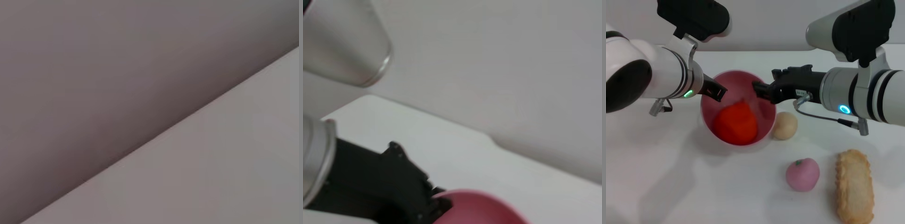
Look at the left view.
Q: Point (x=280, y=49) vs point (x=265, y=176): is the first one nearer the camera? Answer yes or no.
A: No.
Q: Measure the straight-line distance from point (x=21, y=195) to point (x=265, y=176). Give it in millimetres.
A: Best guess: 150 millimetres.
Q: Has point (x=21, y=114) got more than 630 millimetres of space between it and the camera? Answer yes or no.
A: No.
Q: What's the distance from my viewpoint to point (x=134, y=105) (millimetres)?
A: The depth is 433 millimetres.
